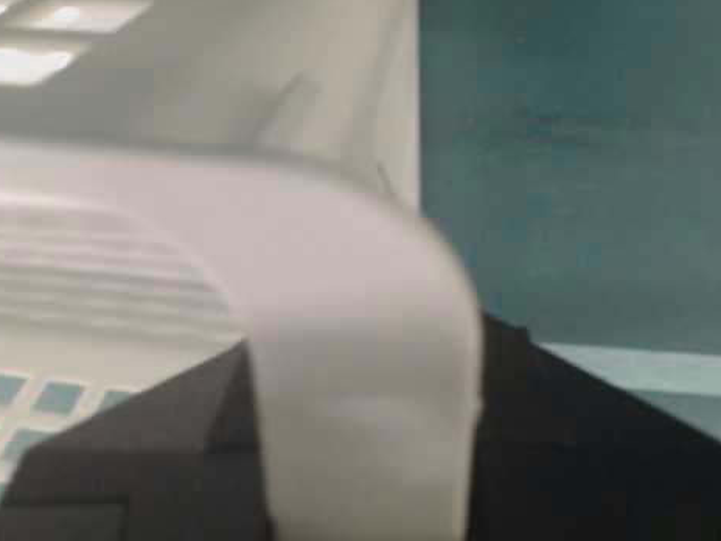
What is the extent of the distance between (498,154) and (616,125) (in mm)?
24

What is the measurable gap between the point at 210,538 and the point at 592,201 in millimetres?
139

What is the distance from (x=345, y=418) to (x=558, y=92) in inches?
4.88

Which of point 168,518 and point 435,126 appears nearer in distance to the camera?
point 168,518

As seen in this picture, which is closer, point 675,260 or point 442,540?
point 442,540

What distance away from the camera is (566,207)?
0.682ft

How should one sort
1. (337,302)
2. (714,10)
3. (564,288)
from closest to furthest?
1. (337,302)
2. (714,10)
3. (564,288)

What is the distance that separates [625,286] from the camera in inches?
8.54

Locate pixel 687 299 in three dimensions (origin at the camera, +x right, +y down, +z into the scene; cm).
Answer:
(6.9, 0.6, 21.5)

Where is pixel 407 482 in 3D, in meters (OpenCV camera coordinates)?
(0.004, 0.018, 0.087)

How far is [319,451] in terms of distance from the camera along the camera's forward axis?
0.086m

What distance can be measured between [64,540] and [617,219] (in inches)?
5.86

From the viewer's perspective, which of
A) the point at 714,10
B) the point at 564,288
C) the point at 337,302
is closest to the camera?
the point at 337,302

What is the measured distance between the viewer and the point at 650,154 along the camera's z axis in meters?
0.197

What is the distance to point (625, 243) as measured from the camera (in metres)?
0.210

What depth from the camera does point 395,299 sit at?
7.9cm

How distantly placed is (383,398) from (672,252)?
141 mm

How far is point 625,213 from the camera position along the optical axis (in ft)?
0.676

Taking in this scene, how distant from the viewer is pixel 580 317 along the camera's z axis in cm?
22.5

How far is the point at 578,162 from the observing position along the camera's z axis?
0.660 feet

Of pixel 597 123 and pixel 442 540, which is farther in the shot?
pixel 597 123

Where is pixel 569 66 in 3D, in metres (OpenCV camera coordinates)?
(0.039, -0.038, 0.190)
